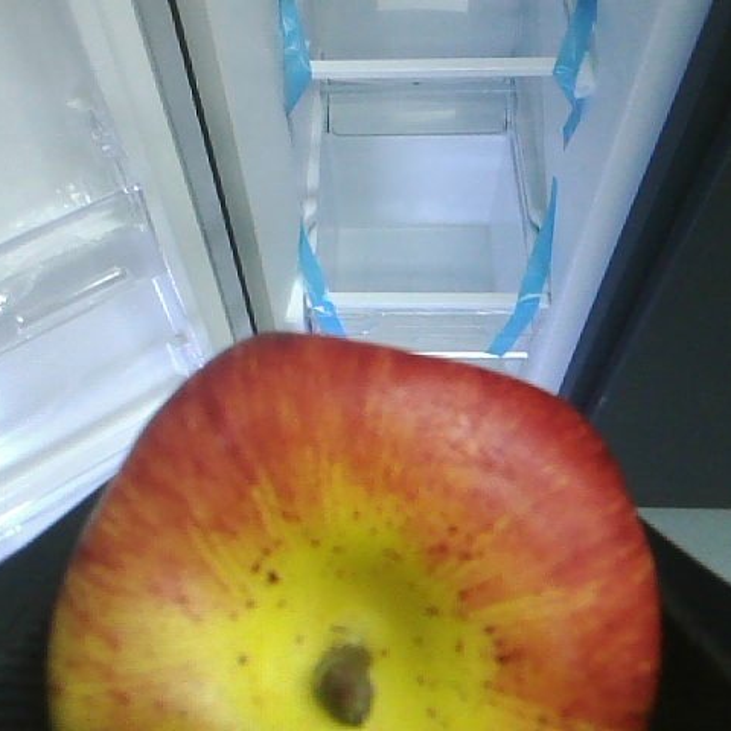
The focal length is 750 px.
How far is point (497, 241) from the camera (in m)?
1.207
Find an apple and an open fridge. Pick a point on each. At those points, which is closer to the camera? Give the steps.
Apple: at (360, 532), depth ≈ 7.8 cm
Open fridge: at (419, 183), depth ≈ 122.3 cm
Depths: 7.8 < 122.3
Answer: apple
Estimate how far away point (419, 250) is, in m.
1.261
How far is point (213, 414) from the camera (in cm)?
8.2
